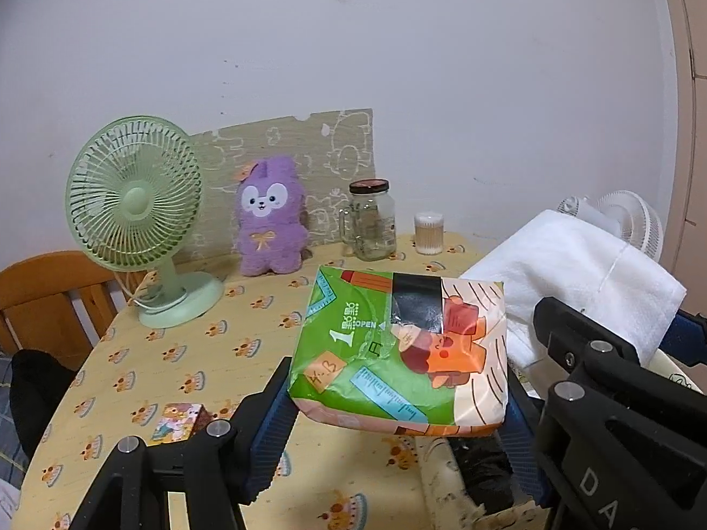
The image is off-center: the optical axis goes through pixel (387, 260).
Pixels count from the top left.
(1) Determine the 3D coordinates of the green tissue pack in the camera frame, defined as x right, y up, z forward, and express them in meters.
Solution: [0.002, -0.024, 0.106]
